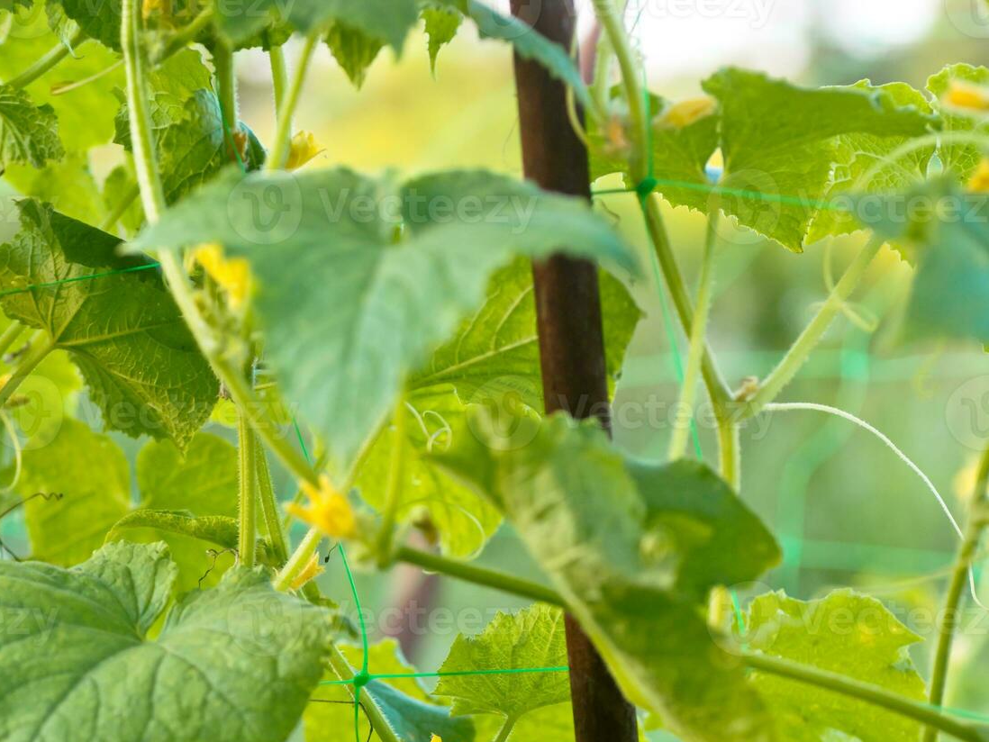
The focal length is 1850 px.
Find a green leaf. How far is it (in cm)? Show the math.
Pixel: (374, 268)
Edges: (135, 245), (612, 233)
Size in pixels = √((612 - 135)² + (245 - 233)²) = 477 px
Real size ≈ 11.5 cm
Distance from the camera = focal length × real size / size in pixels = 1850 × 11.5 / 477 = 44.6 cm
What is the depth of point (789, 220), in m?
0.610
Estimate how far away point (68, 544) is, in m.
0.794
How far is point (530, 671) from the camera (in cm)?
61.3
